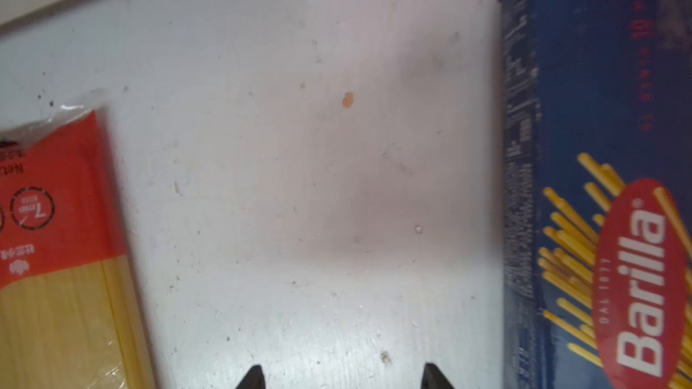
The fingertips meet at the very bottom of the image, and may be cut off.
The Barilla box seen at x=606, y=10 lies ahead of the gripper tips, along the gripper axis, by 3.1in.
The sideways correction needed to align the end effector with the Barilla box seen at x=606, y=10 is 4.1in right.
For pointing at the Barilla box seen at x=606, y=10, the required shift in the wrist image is up.
